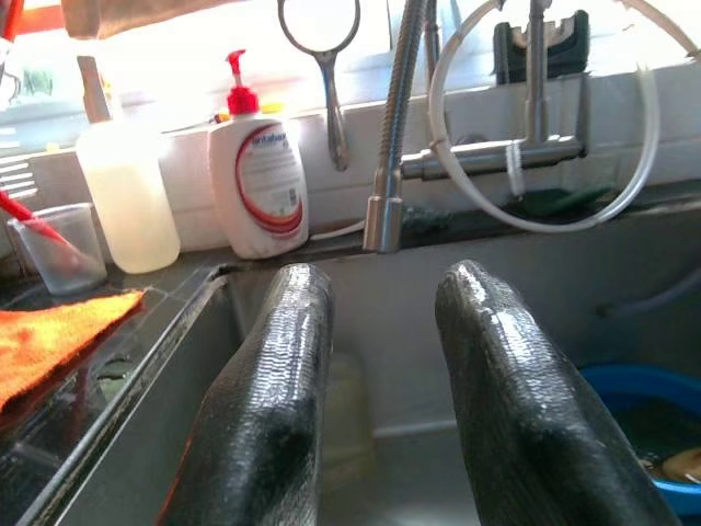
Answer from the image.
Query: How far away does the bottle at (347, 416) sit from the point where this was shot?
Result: Close to 16.9 in.
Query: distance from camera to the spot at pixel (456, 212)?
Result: Somewhere near 17.8 in.
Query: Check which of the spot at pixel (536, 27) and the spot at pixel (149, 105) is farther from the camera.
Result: That would be the spot at pixel (149, 105).
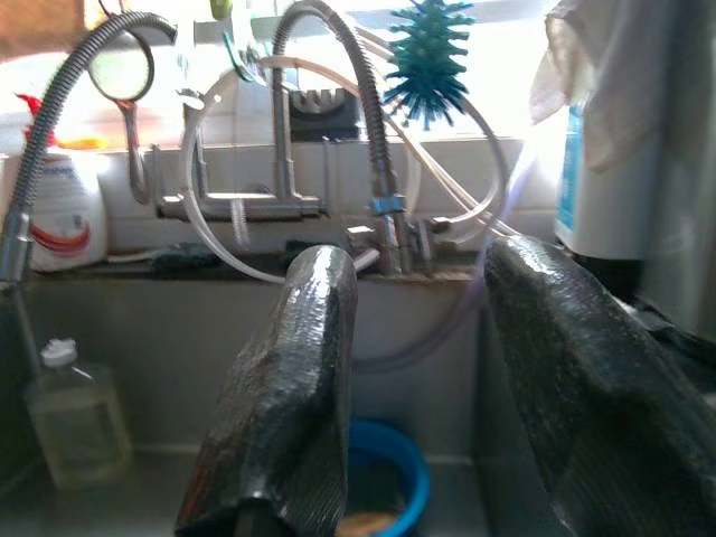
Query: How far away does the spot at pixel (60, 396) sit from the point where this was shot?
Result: Close to 18.4 in.
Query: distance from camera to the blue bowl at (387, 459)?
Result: Somewhere near 18.3 in.
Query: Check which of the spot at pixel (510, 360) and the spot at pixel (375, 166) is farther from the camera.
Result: That would be the spot at pixel (375, 166).
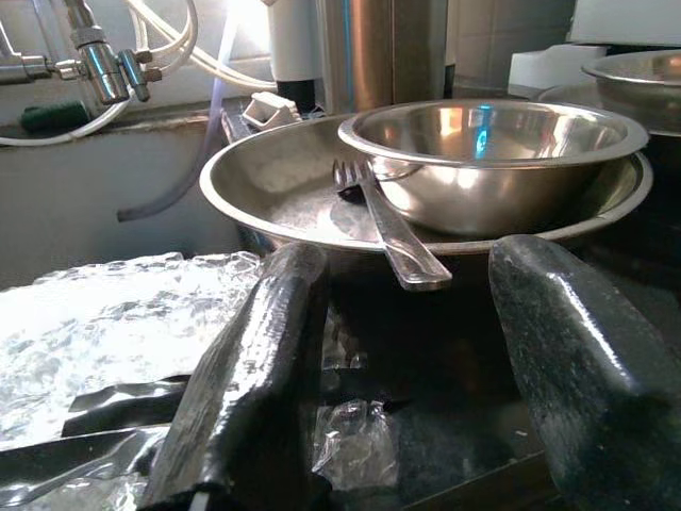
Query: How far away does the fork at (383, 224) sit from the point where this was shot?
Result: Close to 5.7 in.
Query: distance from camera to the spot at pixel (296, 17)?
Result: Somewhere near 16.2 in.
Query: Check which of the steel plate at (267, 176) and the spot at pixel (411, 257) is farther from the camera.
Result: That would be the steel plate at (267, 176).
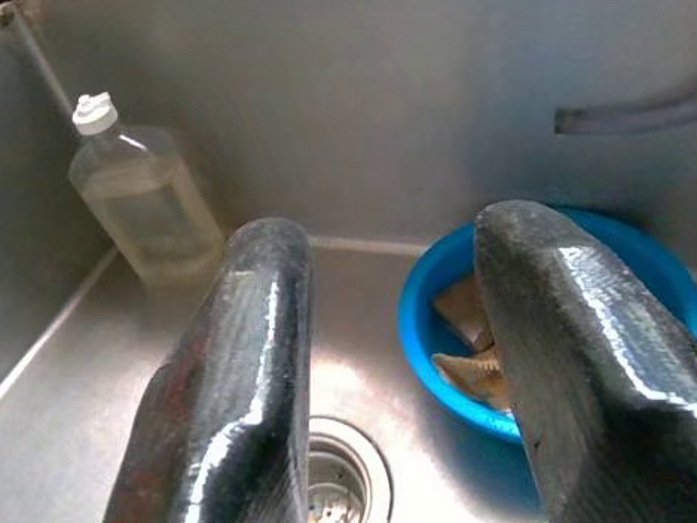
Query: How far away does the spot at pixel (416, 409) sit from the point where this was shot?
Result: Close to 15.0 in.
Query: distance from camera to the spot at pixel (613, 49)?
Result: Somewhere near 11.8 in.
